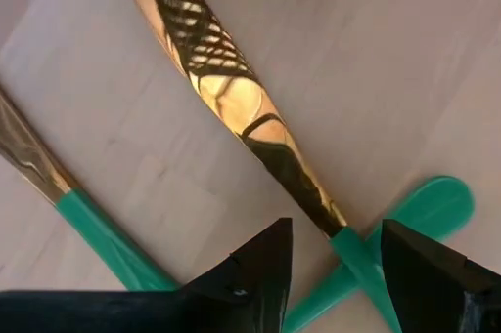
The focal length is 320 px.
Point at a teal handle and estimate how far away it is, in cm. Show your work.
Position in the image: (130, 264)
Edges: (103, 259), (126, 235)
Span in the image = √((126 - 103)² + (259 - 235)²) = 33 px
Physical span ≈ 1.1 cm
Depth = focal length × physical span / span in the image = 320 × 1.1 / 33 = 10.7 cm
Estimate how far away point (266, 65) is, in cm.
11.1
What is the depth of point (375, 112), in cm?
11.5
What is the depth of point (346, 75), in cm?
11.3
